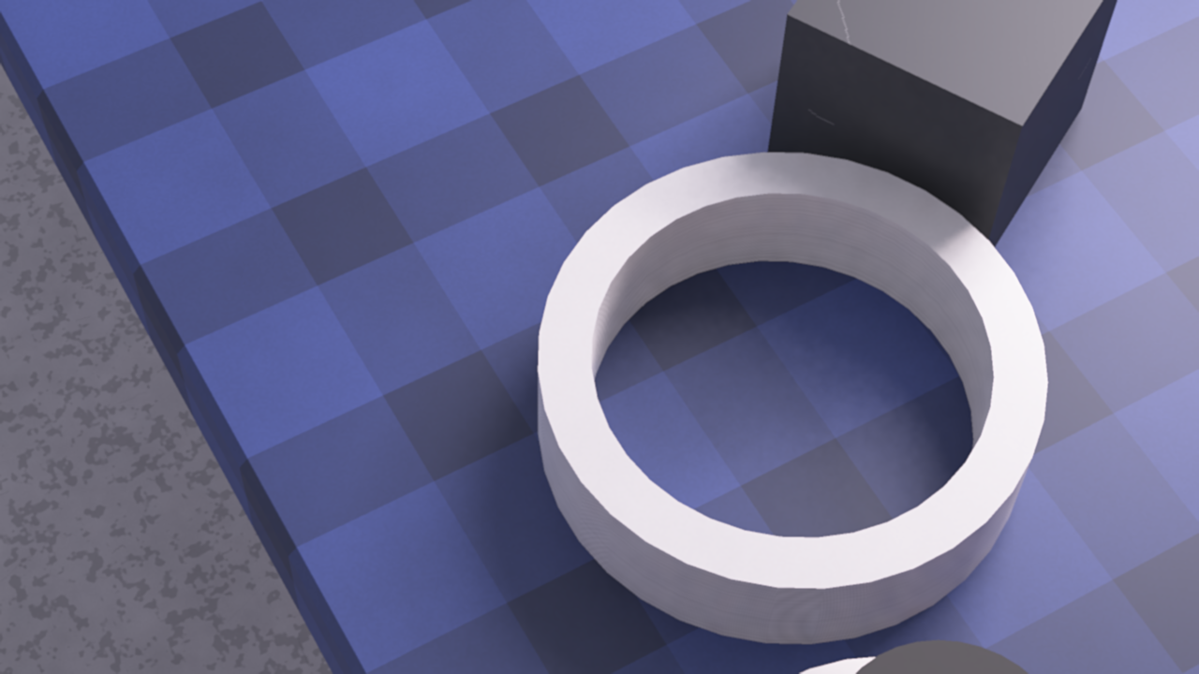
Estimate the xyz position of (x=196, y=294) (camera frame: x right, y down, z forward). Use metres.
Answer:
(-0.082, -0.009, 0.465)

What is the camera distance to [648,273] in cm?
45.8

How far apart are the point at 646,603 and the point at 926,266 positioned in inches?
3.43

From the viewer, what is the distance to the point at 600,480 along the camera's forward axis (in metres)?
0.417

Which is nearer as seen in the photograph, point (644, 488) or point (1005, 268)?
point (644, 488)

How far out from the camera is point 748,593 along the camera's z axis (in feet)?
1.348

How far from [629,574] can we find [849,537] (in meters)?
0.043

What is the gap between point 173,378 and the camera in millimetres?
484

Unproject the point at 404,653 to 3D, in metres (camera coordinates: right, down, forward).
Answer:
(-0.036, 0.059, 0.424)

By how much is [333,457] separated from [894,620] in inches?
4.42

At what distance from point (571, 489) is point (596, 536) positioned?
0.034 feet

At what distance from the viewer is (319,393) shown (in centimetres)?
45.3

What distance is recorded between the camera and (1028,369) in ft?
1.417

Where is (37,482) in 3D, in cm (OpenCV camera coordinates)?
(-34.7, 9.0, 141.5)

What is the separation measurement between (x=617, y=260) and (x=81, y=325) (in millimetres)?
1087

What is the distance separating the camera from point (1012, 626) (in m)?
0.430

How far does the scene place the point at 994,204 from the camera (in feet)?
1.482

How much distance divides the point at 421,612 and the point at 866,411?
0.319ft

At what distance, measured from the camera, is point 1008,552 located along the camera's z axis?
43.8 centimetres

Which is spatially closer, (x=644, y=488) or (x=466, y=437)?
(x=644, y=488)
